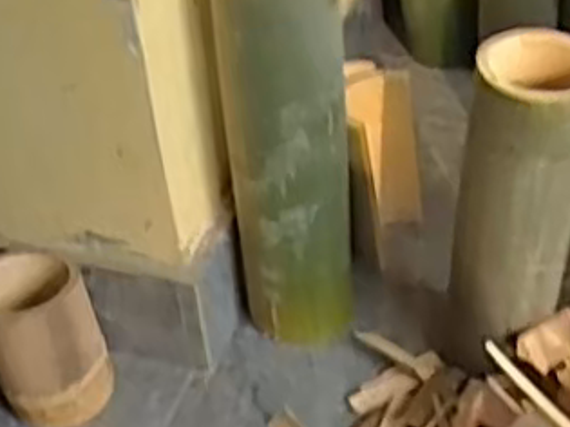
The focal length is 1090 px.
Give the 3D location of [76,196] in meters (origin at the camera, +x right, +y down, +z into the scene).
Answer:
(-0.162, -0.013, 0.849)

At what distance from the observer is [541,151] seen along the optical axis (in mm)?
705

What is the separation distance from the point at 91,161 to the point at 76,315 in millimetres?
117

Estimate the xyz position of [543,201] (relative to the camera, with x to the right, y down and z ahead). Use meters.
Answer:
(0.175, -0.008, 0.736)

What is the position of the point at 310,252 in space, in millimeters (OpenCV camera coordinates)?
(20, 31, 868)

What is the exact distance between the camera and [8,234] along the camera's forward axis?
0.891 meters

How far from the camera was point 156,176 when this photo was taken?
0.800 meters

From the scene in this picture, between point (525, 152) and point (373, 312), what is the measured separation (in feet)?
1.052

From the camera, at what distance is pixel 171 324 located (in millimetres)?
874

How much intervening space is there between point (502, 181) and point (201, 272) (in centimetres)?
25.7

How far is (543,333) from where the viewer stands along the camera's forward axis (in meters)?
0.812

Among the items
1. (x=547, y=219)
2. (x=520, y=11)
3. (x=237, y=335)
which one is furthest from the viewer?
(x=520, y=11)

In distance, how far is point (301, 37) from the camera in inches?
29.82

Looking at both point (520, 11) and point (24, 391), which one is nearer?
point (24, 391)

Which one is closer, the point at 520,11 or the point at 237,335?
the point at 237,335

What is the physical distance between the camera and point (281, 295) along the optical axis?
2.915ft

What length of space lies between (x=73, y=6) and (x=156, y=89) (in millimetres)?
80

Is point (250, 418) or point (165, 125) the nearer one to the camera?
point (165, 125)

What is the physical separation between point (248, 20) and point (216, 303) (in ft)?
0.850

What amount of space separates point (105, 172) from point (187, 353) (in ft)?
0.555

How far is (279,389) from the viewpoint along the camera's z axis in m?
0.888

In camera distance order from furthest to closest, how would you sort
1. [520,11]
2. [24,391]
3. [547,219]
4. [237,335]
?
1. [520,11]
2. [237,335]
3. [24,391]
4. [547,219]

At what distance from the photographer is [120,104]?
0.763 m
